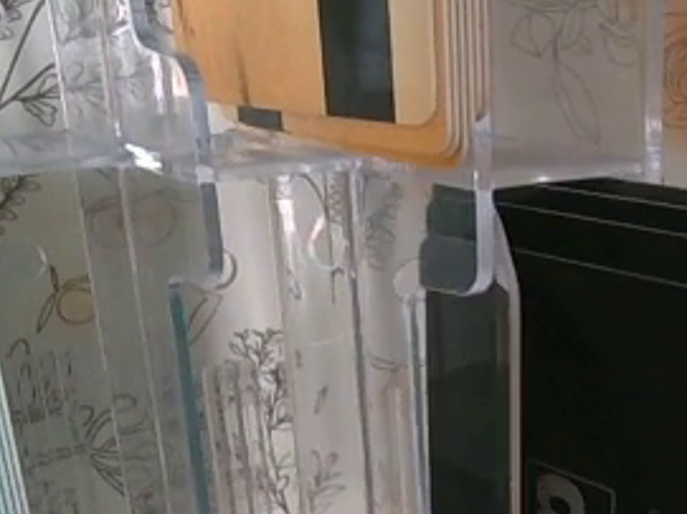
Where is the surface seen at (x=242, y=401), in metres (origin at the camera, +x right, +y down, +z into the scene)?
(-0.020, 0.030, 0.206)

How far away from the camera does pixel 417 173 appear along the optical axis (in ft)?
0.36

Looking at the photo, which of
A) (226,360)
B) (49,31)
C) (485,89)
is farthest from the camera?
(226,360)

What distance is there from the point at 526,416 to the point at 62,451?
0.344 ft

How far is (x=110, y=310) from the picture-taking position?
0.632 ft

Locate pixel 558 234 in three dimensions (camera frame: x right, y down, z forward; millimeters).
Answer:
(25, -3, 114)

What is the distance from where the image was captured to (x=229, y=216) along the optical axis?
0.20m

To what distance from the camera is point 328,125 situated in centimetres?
12.0

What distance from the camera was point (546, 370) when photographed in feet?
0.39

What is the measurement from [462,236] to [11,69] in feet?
0.33

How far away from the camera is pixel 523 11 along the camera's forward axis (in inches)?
8.31

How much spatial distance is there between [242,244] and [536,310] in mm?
92

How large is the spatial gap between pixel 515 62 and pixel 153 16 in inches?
2.97

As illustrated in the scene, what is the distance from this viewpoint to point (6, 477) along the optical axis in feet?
0.45

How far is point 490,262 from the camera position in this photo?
0.356 ft

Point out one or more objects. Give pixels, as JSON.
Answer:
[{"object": "clear tray", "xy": [323, 479]}, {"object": "dark credit card", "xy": [472, 489]}]

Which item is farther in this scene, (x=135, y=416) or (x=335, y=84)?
(x=135, y=416)

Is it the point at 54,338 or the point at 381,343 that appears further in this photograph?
the point at 381,343
